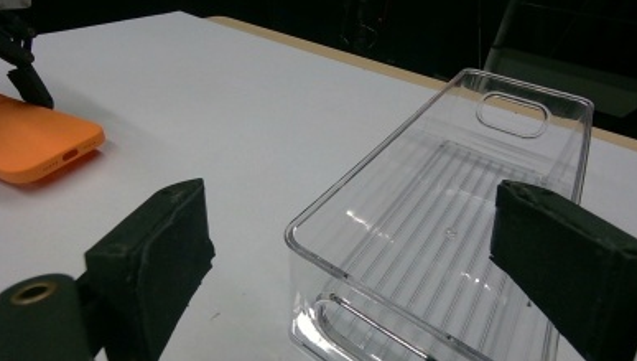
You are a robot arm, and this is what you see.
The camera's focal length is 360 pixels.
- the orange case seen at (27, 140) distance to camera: 26.3cm
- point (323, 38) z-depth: 164.6cm
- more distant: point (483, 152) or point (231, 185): point (483, 152)
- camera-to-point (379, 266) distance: 22.7cm
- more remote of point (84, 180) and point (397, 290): point (84, 180)
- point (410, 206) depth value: 27.4cm
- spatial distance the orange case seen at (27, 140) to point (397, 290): 28.4cm
